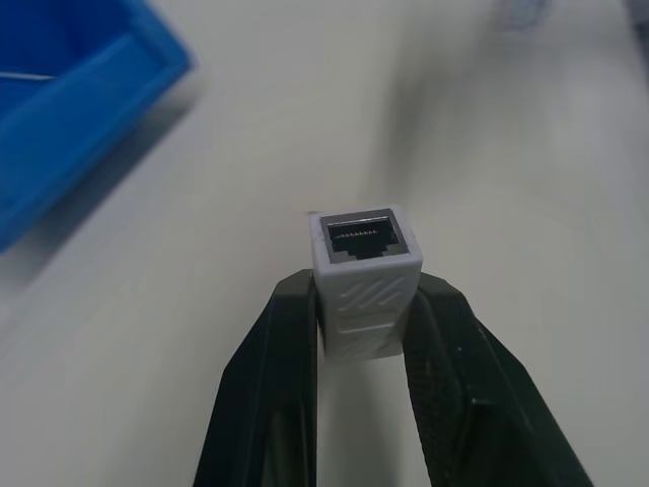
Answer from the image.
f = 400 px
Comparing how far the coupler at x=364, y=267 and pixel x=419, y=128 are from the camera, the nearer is the coupler at x=364, y=267.
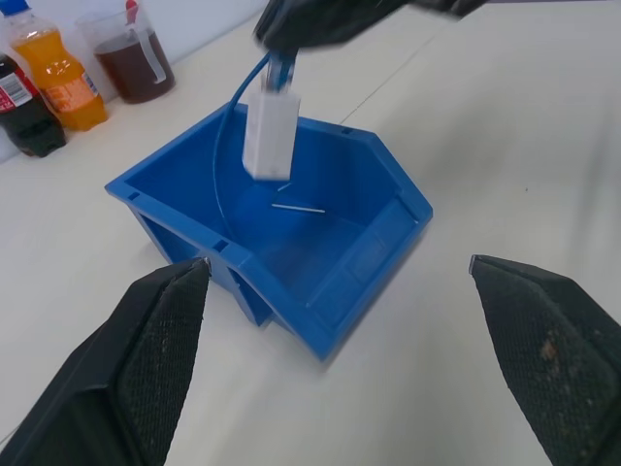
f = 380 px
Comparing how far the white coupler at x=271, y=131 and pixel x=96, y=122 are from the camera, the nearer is the white coupler at x=271, y=131.
